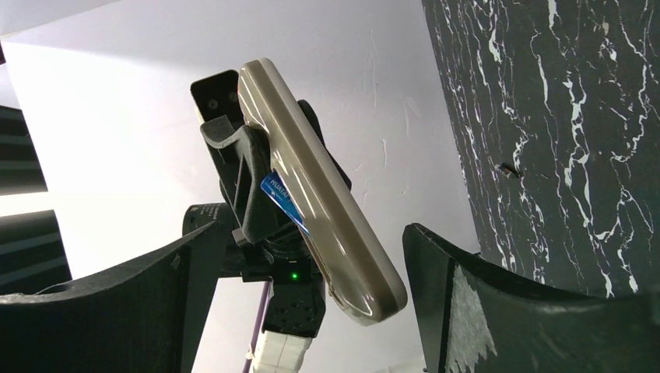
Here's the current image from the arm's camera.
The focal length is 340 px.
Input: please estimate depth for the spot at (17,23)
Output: 754 mm
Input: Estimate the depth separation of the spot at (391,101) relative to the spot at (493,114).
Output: 235 mm
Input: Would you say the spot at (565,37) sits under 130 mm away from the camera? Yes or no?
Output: no
